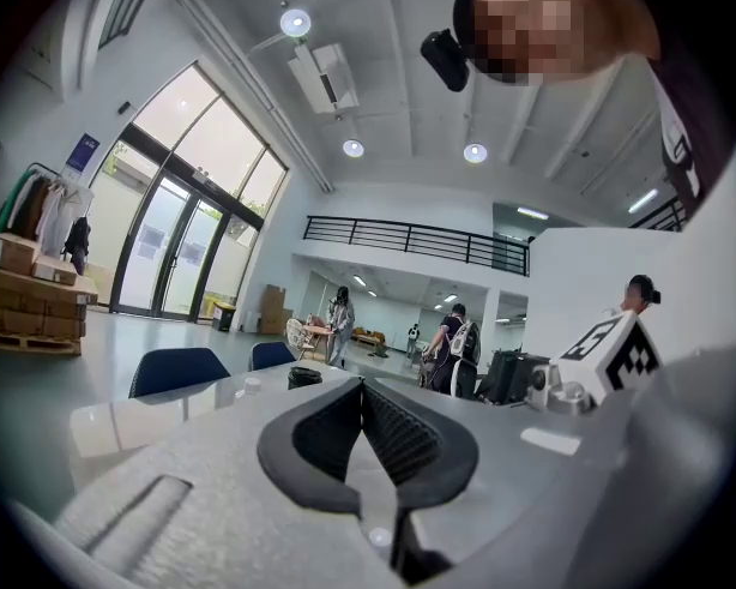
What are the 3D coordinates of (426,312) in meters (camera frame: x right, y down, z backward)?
(2.608, 0.811, -7.919)

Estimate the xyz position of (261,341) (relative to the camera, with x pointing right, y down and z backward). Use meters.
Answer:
(-2.280, 1.017, -3.513)

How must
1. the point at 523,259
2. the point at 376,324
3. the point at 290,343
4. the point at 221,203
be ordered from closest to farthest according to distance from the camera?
the point at 290,343 → the point at 221,203 → the point at 523,259 → the point at 376,324

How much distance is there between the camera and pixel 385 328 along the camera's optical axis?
799.1cm

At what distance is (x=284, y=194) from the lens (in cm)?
409.3

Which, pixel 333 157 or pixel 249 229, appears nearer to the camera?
pixel 249 229

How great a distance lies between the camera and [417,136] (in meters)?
3.947

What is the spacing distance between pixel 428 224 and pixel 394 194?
4.344ft

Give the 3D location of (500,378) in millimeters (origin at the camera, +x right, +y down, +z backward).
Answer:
(2310, 1468, -2608)

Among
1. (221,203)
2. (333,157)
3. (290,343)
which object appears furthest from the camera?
(333,157)

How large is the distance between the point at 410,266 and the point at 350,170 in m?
3.753

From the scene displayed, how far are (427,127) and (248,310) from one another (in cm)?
647.0

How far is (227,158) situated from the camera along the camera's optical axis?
2581 mm

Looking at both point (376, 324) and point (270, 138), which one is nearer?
point (270, 138)

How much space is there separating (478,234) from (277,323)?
5.699 metres

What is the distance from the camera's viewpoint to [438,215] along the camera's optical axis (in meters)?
4.302

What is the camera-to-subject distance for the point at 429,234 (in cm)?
426.4

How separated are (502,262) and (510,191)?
2.177 m

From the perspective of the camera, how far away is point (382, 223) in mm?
4562

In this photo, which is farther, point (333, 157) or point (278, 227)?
point (333, 157)

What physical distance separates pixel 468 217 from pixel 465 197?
63.9cm

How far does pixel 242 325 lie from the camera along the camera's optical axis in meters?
3.713

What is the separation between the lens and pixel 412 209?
14.692 feet
